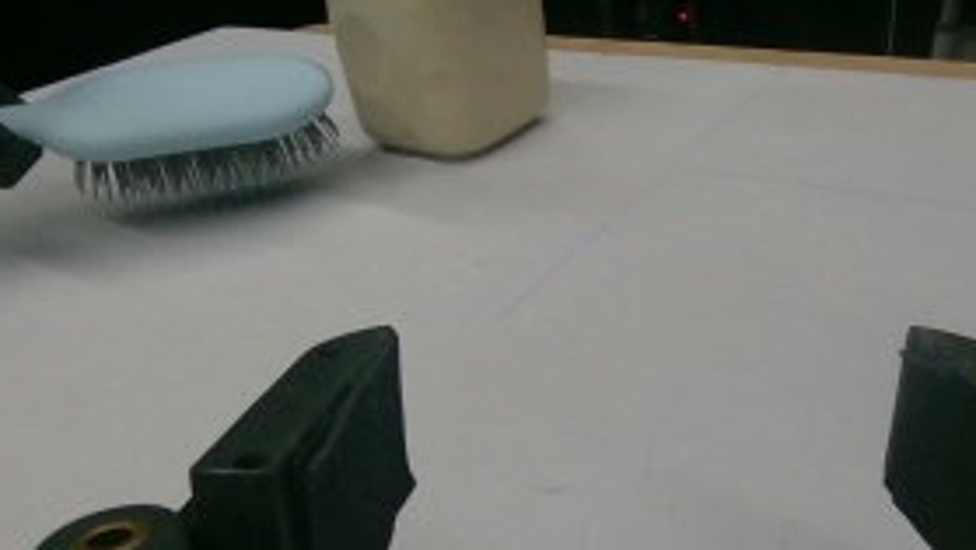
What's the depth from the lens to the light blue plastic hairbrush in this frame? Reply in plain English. 306 mm from the camera.
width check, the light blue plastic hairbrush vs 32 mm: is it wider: yep
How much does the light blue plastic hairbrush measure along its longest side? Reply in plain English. I make the light blue plastic hairbrush about 108 mm.
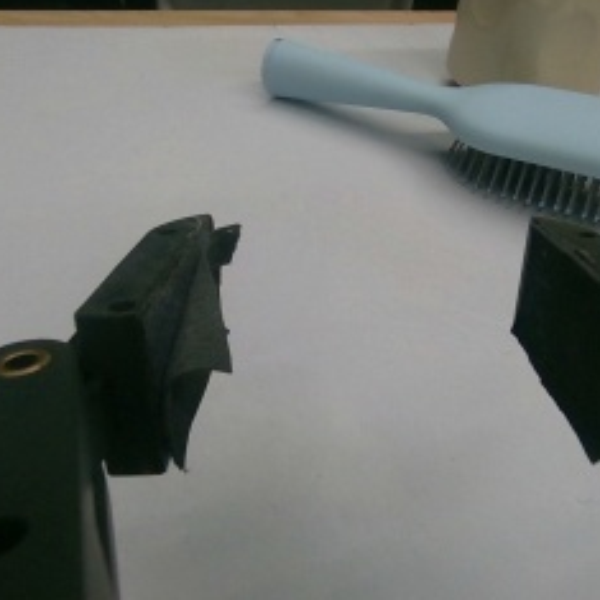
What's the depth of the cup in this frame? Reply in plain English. 295 mm from the camera.
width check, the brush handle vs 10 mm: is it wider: yep
